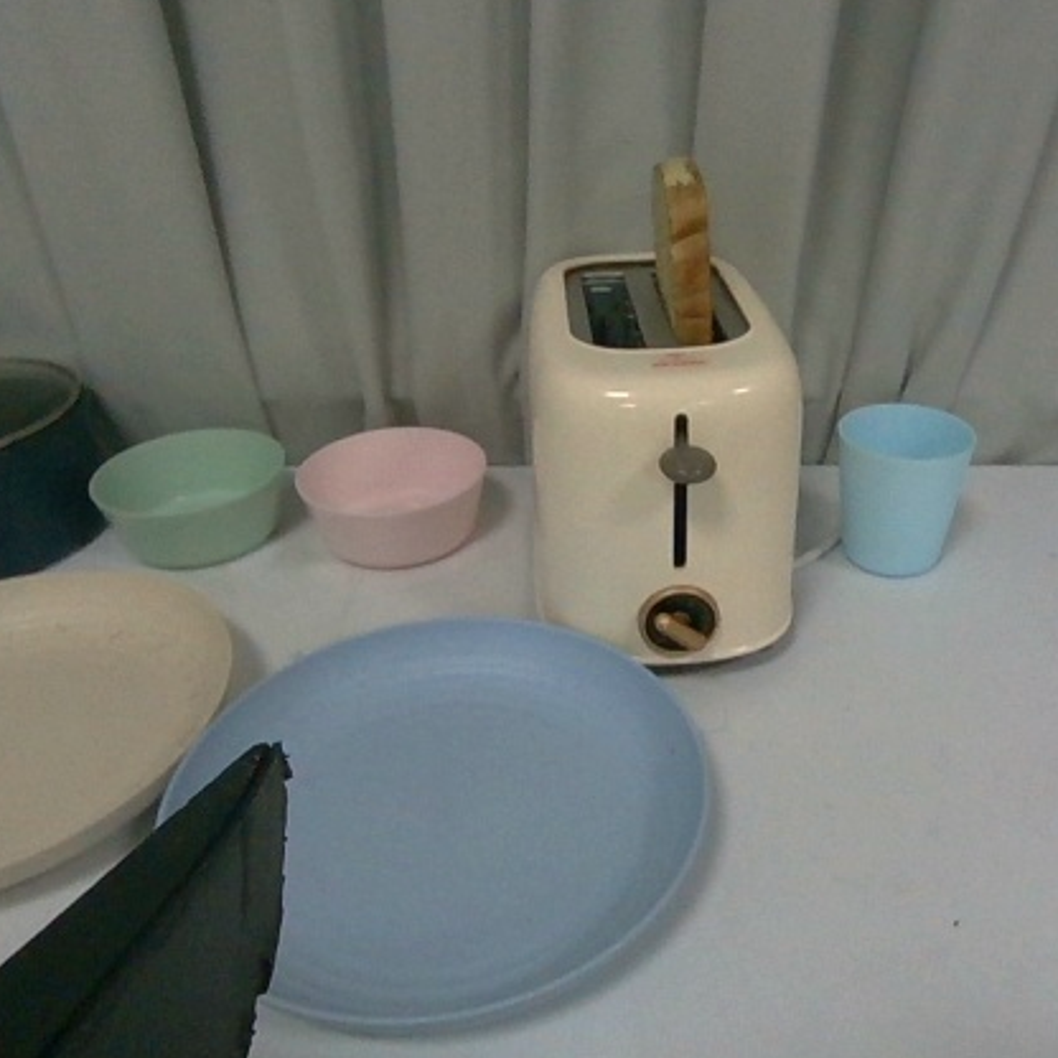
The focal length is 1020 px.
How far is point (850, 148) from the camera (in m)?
0.592
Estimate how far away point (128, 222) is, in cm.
60.6
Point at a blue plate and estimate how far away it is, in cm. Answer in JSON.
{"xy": [499, 792], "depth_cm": 44.3}
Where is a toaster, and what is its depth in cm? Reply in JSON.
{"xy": [662, 441], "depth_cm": 44.7}
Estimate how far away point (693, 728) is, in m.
0.446
